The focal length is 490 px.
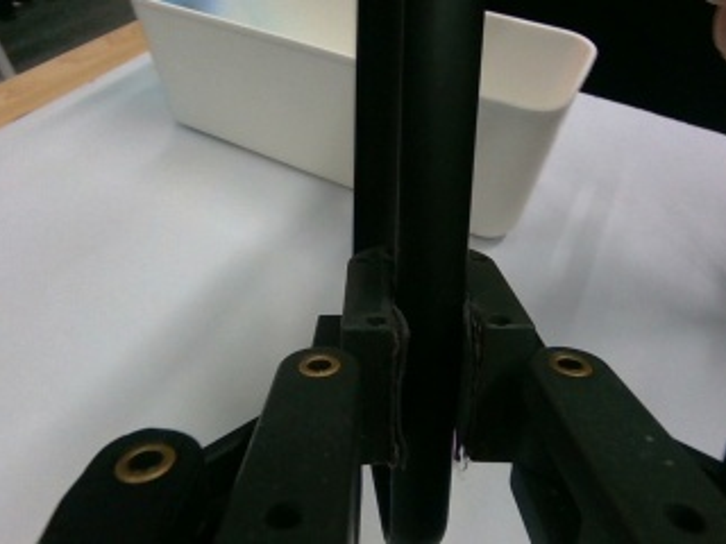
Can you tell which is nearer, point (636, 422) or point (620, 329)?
point (636, 422)

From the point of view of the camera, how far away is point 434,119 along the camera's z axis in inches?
2.98

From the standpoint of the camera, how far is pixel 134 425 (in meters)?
0.220

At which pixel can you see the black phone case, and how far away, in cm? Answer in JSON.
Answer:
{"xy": [436, 171], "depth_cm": 7.8}

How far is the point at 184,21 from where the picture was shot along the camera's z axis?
0.955 feet

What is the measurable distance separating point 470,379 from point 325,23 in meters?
0.339

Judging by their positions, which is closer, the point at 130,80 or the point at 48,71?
the point at 130,80

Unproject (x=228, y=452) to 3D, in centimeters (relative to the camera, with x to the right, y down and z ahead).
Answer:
(-1.9, 2.5, 6.9)

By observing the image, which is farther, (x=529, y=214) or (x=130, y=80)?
(x=130, y=80)

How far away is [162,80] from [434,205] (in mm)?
323

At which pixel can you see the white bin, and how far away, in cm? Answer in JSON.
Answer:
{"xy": [264, 91], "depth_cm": 30.1}

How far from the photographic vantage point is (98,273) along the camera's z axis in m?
0.276

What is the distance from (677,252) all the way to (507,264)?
0.365ft

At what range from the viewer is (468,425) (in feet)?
0.273

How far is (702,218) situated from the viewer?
325 mm

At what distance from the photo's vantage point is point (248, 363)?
242 millimetres

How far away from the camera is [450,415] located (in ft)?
0.285

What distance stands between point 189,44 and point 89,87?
15.8 centimetres

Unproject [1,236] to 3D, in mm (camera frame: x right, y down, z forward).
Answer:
(-214, -21, 293)
